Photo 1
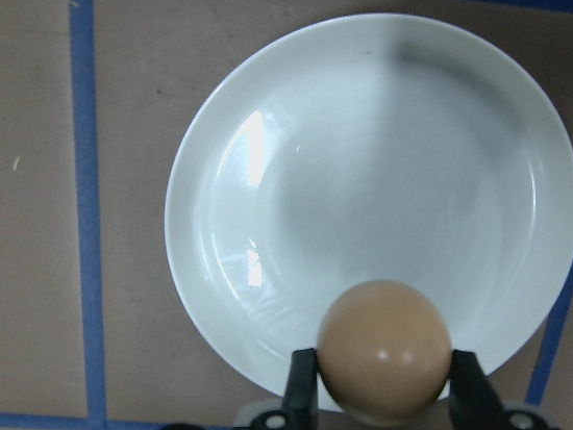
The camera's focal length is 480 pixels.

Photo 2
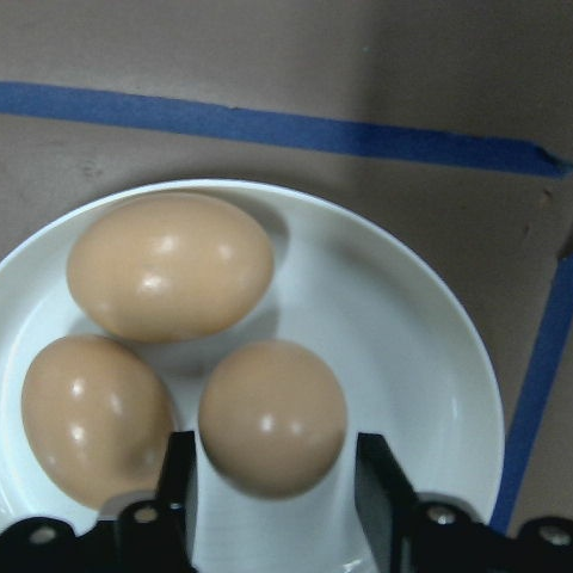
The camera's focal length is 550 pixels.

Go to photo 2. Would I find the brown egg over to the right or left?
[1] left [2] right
[1]
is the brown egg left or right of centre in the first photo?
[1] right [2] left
[1]
